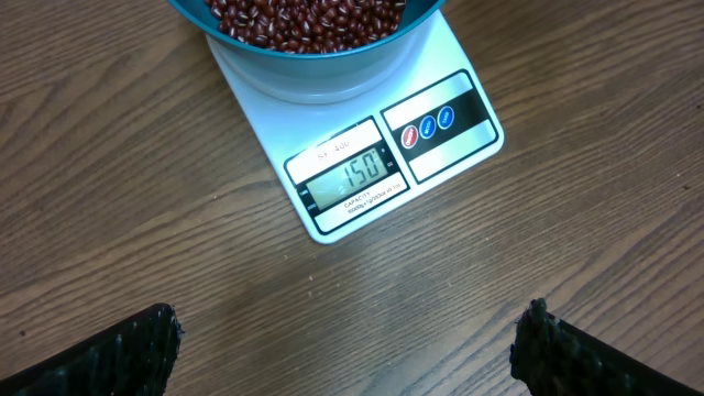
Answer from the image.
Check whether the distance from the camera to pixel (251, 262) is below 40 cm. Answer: Yep
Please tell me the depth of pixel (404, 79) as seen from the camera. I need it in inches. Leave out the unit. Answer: 9
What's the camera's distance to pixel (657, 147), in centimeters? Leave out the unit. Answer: 27
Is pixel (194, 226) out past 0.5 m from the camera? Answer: Nope
